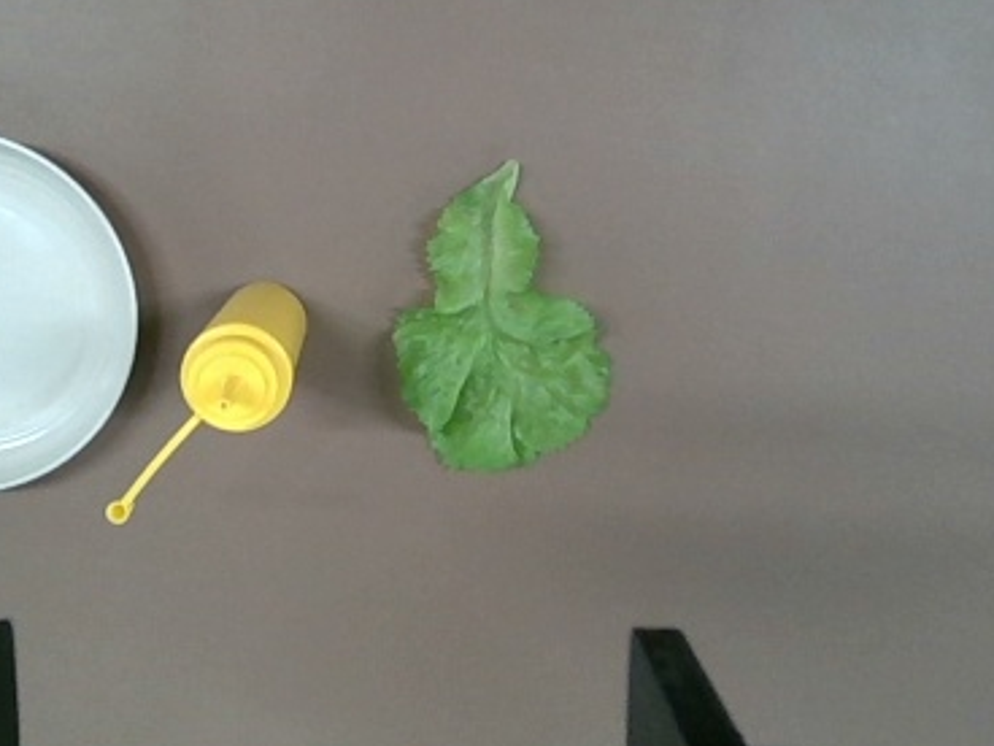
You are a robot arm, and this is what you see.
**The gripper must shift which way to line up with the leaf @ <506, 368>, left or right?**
right

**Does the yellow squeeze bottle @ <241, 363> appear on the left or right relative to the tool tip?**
left

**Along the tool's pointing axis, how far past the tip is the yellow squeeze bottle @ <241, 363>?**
27.5 cm

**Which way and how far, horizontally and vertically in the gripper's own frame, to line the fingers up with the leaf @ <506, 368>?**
right 7.2 cm, then down 4.2 cm

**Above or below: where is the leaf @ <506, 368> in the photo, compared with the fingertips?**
above

